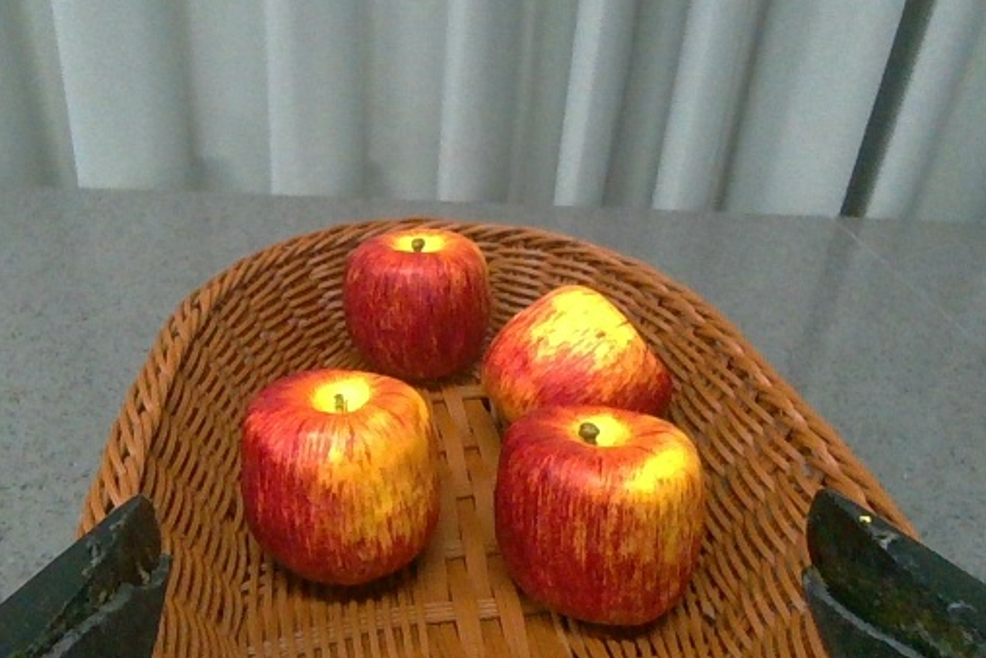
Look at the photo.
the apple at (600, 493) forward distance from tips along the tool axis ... 9.5 centimetres
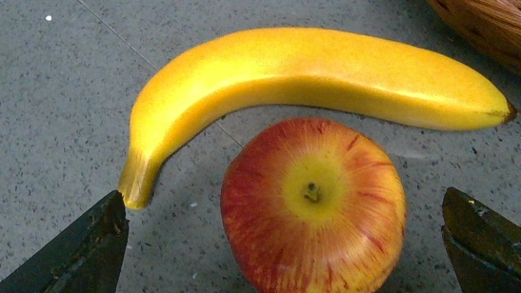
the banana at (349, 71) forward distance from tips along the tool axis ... 9.1 centimetres
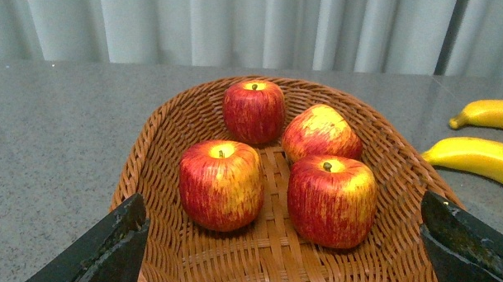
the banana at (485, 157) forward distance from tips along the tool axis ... 21.0 centimetres
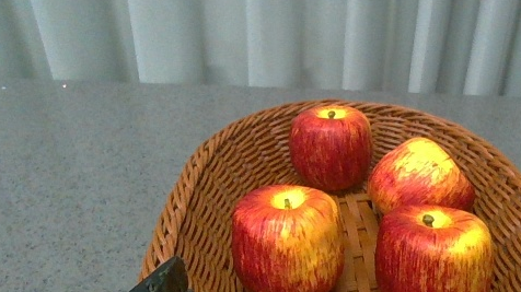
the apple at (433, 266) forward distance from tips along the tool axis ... 9.2 centimetres
